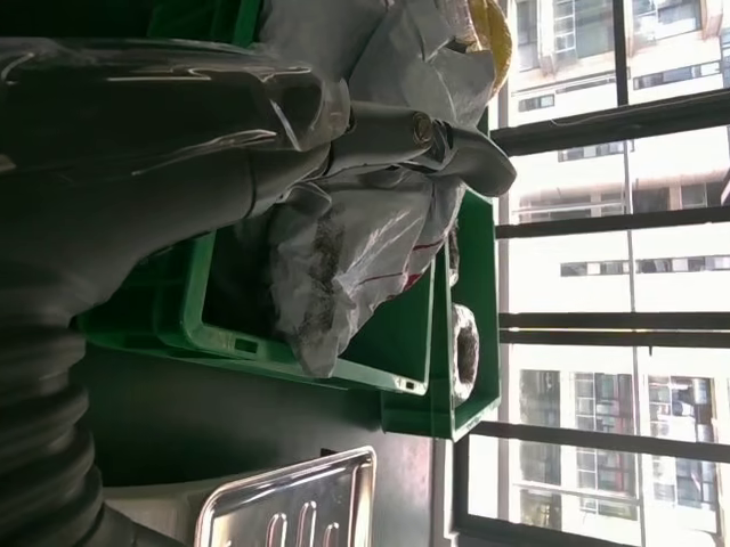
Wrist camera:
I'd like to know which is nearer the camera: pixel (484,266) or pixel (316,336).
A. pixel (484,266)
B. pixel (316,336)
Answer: B
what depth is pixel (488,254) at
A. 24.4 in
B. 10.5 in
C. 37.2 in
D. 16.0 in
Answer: C
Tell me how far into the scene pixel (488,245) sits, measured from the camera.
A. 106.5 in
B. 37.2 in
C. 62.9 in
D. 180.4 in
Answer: B
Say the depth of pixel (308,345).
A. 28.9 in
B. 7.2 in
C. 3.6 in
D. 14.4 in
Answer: D
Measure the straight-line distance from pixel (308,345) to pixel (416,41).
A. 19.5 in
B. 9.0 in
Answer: B
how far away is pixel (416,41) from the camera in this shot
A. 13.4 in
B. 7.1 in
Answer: A
